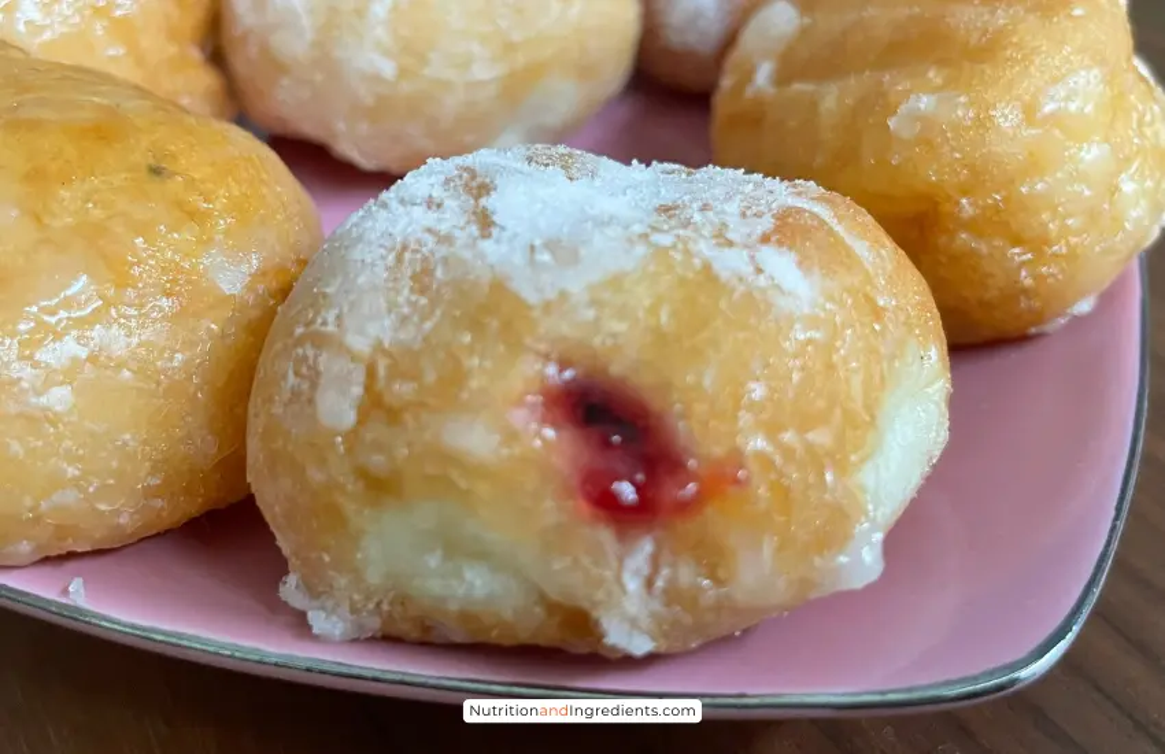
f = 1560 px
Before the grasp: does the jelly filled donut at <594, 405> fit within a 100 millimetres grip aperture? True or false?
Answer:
true
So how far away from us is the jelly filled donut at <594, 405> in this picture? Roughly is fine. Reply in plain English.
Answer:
Roughly 159 millimetres from the viewpoint.
